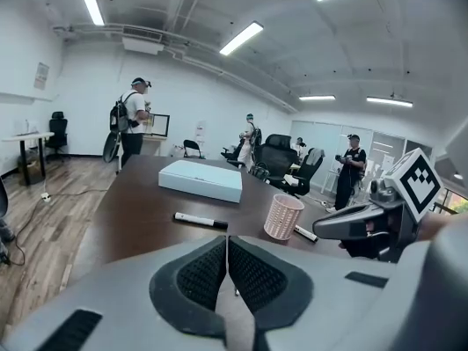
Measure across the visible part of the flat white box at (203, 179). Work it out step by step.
True size ≈ 31.5 cm
Edge pixels: (161, 171), (241, 187)
Size in pixels = √((241 - 161)² + (187 - 171)²) = 82 px
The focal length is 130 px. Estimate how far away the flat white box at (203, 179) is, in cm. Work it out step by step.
Depth = focal length · true size / size in pixels = 130 · 31.5 / 82 = 49.9 cm
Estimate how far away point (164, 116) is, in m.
2.572
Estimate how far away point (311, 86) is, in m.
3.931
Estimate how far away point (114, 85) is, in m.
2.399
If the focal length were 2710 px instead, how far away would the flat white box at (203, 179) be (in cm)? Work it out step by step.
Depth = focal length · true size / size in pixels = 2710 · 31.5 / 82 = 1041.0 cm
